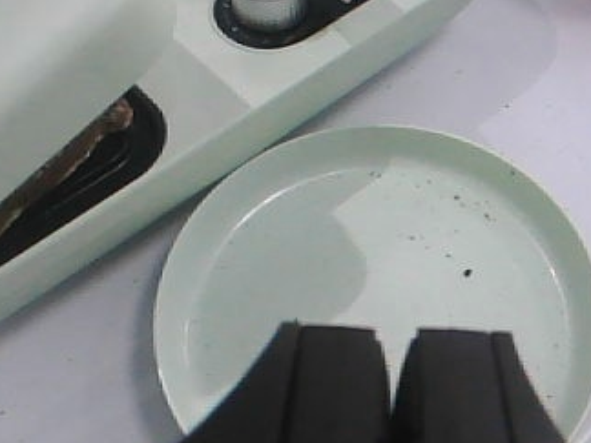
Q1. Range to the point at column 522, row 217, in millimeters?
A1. 400 mm

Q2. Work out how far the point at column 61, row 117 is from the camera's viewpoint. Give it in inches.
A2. 12.4 in

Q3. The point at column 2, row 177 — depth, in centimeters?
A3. 31.4 cm

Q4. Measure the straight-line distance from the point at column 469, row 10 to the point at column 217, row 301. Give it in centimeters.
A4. 21.9 cm

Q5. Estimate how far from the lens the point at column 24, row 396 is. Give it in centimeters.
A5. 37.7 cm

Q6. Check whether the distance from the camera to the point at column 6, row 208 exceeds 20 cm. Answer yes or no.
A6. Yes

